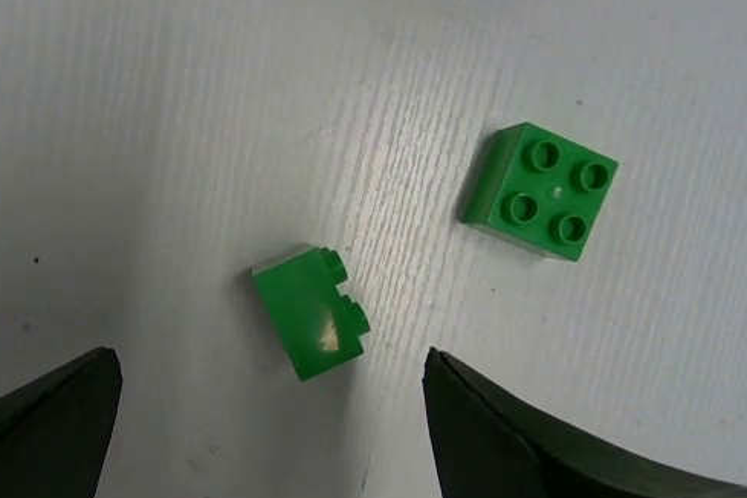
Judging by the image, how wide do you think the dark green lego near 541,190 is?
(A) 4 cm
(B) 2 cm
A
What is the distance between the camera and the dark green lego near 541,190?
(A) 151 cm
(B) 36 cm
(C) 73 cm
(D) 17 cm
D
